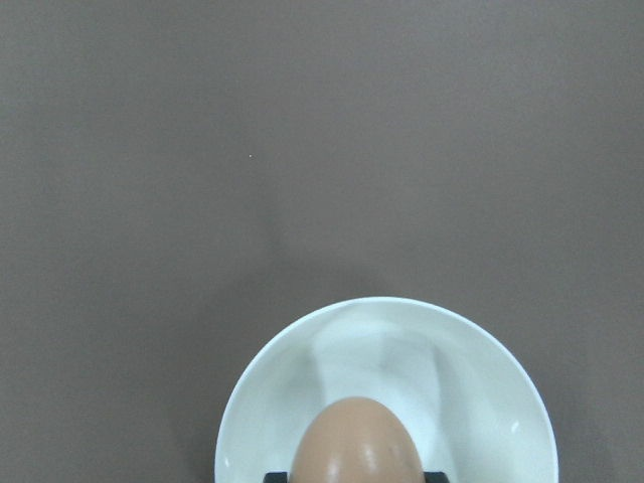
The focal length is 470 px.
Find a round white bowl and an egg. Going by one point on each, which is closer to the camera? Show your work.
Round white bowl: at (470, 408), depth: about 20.1 cm
Egg: at (356, 443), depth: about 15.2 cm
Comparison: 15.2 < 20.1
Answer: egg
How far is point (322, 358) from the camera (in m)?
0.208
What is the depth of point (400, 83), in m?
0.234
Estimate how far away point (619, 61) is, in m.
0.237
